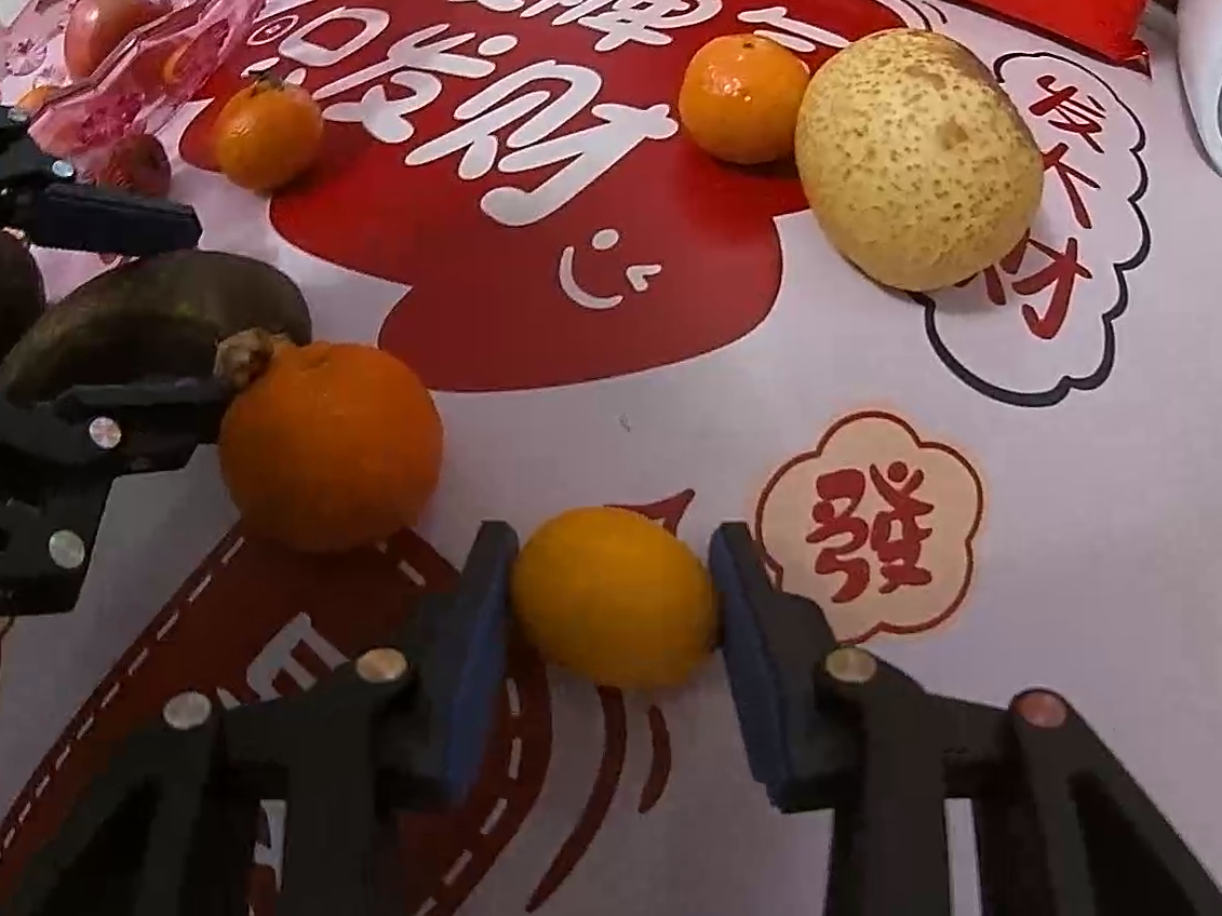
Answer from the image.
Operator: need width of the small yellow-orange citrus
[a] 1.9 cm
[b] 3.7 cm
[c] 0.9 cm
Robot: [b] 3.7 cm
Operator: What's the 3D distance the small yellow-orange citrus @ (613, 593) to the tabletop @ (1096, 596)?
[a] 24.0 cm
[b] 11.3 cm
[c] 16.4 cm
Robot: [b] 11.3 cm
